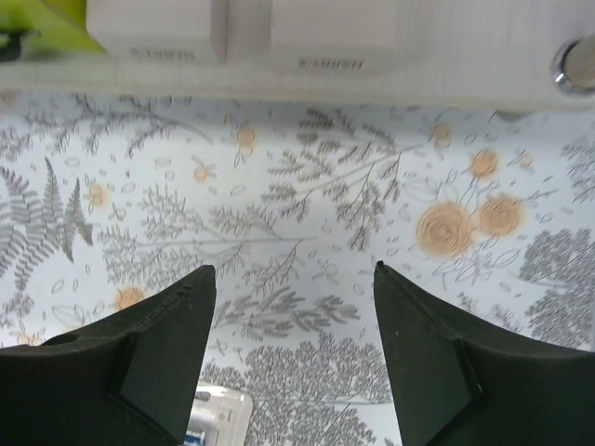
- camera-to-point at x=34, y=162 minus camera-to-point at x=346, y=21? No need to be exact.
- 4 inches.
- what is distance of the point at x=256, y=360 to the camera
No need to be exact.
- 10 inches.
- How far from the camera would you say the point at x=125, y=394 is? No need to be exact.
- 3 inches.
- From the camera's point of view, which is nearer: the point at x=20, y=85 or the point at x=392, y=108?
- The point at x=20, y=85.
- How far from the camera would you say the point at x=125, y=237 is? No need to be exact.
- 10 inches.
